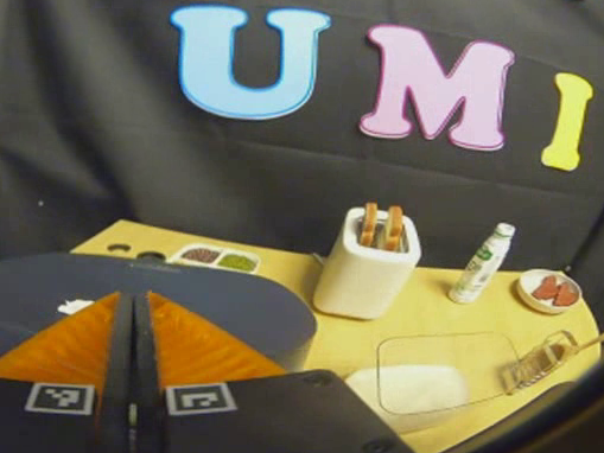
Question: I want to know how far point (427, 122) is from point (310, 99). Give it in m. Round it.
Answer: 0.29 m.

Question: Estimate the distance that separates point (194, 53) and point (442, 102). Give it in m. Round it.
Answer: 0.60 m.

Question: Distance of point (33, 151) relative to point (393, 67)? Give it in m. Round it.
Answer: 0.97 m.

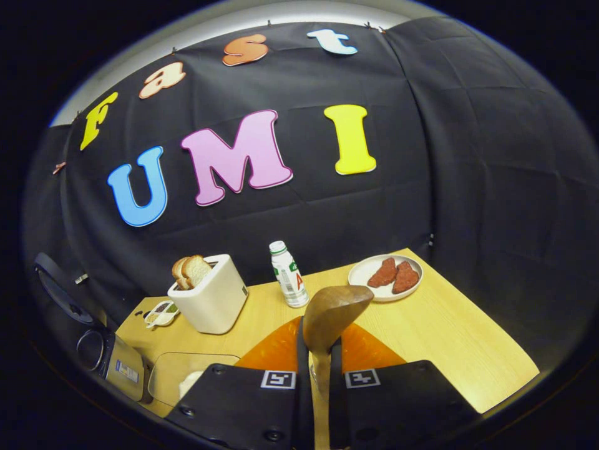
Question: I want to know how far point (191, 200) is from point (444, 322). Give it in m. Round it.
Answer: 0.84 m.

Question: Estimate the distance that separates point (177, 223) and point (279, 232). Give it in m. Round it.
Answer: 0.40 m.

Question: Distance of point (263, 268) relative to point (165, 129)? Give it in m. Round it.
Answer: 0.75 m.

